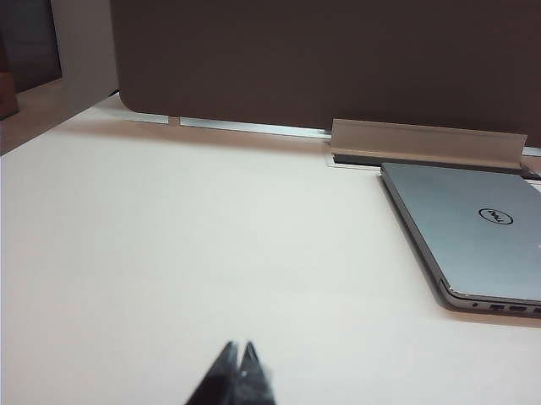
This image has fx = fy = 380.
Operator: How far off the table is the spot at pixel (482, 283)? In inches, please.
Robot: Approximately 0.8 inches.
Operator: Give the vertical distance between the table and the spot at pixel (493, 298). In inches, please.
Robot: Approximately 0.7 inches.
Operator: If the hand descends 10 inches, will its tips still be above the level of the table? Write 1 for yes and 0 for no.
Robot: 0.
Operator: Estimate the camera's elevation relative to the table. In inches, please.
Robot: Approximately 9.5 inches.
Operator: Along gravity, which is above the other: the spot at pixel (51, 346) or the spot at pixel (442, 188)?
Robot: The spot at pixel (442, 188).
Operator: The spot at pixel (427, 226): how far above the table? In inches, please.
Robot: Approximately 0.9 inches.
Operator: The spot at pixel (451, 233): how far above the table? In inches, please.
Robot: Approximately 0.8 inches.
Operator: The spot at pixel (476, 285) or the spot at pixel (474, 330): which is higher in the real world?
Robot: The spot at pixel (476, 285).
